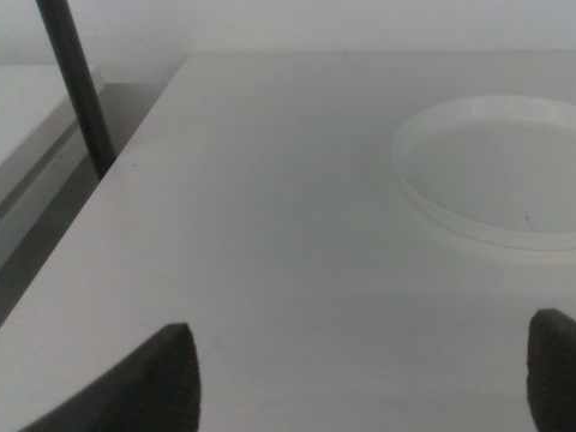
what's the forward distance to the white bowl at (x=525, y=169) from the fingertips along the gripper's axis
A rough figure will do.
28 cm forward.

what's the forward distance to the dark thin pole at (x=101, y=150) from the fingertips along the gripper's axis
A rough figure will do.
31 cm forward.

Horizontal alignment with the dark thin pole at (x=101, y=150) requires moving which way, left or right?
For the dark thin pole at (x=101, y=150), it's left.

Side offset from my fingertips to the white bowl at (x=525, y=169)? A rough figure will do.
Around 12 cm right.

